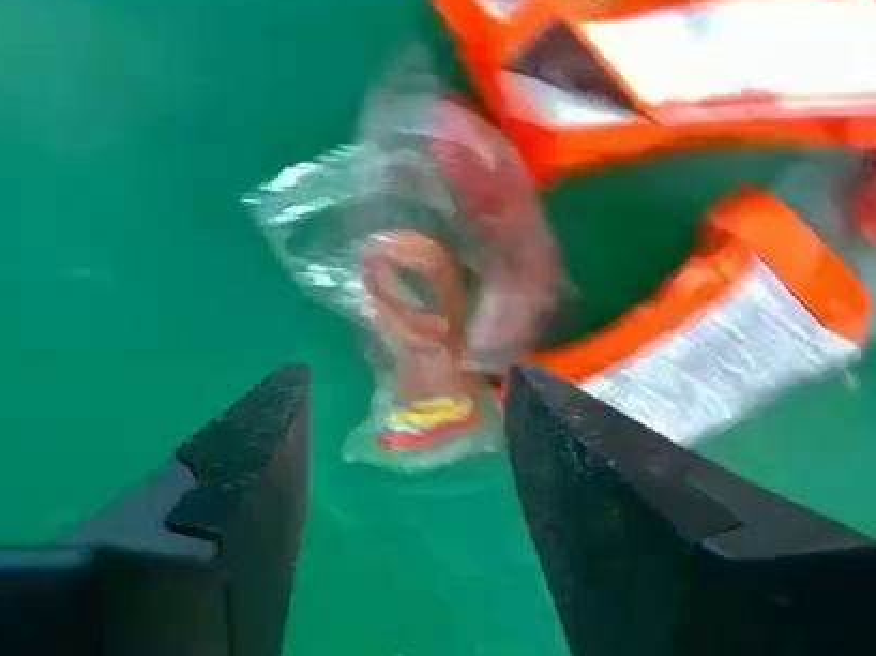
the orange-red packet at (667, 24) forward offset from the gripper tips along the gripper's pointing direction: 37mm
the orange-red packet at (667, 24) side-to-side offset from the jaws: 45mm right
